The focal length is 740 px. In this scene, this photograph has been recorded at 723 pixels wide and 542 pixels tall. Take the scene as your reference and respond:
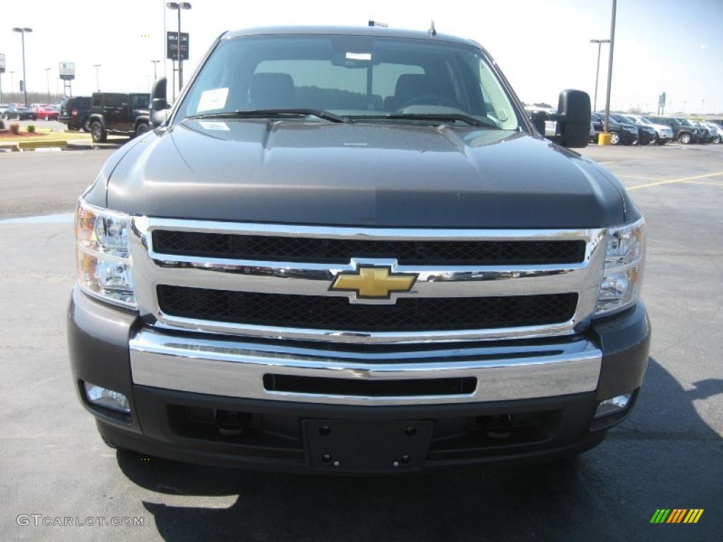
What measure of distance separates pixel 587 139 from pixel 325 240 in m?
2.51

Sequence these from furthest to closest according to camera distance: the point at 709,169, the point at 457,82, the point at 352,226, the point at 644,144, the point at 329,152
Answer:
the point at 644,144 → the point at 709,169 → the point at 457,82 → the point at 329,152 → the point at 352,226

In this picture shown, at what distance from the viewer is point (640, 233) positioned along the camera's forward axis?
2.59 metres

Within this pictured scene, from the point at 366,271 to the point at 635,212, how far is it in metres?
1.06

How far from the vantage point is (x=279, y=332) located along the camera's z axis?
2.29 meters

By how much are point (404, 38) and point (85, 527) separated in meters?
2.96

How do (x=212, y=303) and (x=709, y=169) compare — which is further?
(x=709, y=169)

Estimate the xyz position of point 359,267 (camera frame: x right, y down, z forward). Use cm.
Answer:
(-1, -1, 222)

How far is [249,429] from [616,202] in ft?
4.71

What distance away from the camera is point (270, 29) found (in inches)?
165

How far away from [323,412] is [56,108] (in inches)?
3270

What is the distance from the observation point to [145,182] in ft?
7.72

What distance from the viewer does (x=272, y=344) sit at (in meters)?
2.29

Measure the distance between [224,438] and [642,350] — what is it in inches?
56.2

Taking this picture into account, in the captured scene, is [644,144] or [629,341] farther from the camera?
[644,144]

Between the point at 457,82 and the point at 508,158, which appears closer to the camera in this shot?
the point at 508,158

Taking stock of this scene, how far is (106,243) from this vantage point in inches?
94.1

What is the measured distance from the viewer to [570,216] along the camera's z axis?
2355 millimetres

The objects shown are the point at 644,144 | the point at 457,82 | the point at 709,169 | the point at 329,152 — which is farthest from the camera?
the point at 644,144

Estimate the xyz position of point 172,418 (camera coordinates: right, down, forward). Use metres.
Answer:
(-0.59, 0.46, 2.33)

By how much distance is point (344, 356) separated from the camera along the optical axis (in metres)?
2.25

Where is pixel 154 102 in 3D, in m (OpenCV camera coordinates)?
(-1.24, -1.01, 4.45)

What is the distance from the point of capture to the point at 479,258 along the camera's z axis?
7.56ft
